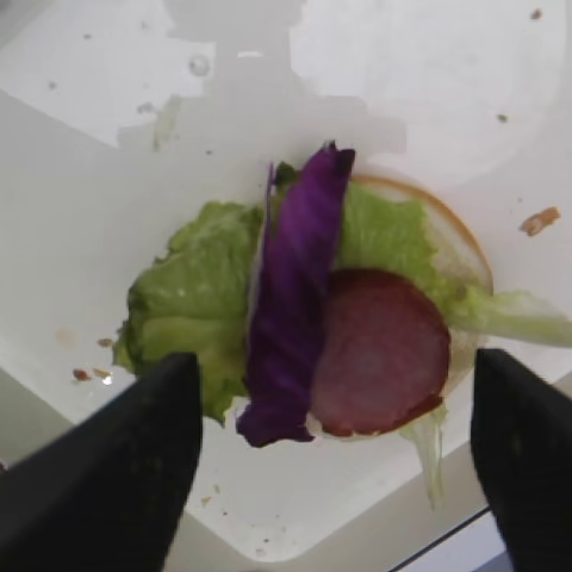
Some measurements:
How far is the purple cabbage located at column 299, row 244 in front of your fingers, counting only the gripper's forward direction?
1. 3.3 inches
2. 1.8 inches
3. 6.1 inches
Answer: 2
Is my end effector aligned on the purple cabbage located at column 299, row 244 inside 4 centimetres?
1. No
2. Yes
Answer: 2
